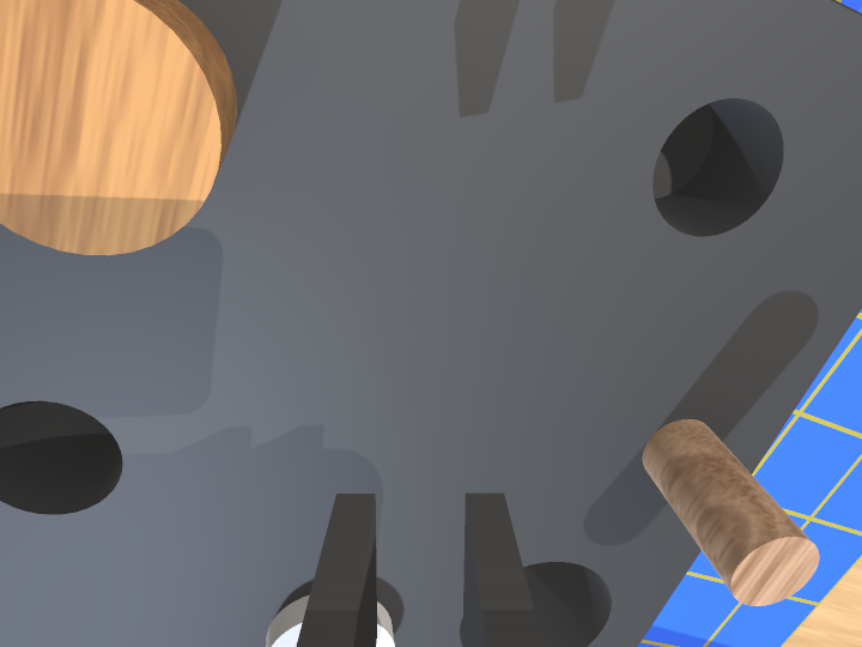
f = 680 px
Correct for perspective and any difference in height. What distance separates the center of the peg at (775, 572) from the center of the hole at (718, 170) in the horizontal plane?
7.3 centimeters
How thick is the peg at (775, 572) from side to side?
1.9 centimeters
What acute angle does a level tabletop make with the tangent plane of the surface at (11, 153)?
0°
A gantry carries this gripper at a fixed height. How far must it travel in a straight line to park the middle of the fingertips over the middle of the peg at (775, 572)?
8.7 centimeters
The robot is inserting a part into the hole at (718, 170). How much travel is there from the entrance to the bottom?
2.8 centimeters
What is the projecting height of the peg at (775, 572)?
4.1 centimeters
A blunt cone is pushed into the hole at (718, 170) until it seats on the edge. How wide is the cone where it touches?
2.9 centimeters
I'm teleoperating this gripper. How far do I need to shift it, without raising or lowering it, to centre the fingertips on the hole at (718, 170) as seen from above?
8.0 centimeters
